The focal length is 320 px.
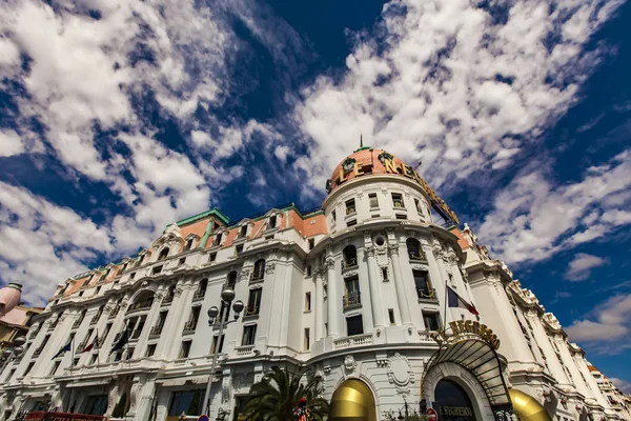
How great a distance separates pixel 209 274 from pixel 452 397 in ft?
90.7

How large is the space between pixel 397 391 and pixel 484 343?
7.06 meters

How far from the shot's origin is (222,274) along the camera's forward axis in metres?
37.3

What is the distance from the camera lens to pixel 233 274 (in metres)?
36.8

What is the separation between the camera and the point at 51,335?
4912 centimetres

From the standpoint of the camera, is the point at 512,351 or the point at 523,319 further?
the point at 523,319

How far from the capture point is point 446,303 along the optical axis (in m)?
27.1

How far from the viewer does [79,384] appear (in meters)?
35.1

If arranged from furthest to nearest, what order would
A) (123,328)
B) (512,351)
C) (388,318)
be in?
1. (123,328)
2. (512,351)
3. (388,318)

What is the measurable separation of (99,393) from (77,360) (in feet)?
31.8

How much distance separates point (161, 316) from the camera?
123ft

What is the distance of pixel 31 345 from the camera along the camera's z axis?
166 ft

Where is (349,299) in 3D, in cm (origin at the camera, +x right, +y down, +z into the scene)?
(313, 815, 2947)

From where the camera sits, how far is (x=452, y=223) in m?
45.5

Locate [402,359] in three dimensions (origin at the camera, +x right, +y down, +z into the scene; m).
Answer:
(6.39, 10.97, 23.69)

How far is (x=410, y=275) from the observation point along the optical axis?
2891cm

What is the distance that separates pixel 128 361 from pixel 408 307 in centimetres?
2868

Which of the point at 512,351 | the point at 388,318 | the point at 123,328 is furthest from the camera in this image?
the point at 123,328

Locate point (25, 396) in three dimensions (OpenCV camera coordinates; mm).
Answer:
(-38283, 24526, 42469)

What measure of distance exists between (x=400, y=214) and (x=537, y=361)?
900 inches

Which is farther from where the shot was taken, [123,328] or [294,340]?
[123,328]

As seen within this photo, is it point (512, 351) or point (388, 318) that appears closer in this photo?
point (388, 318)

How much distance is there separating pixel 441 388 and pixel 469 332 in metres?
4.91
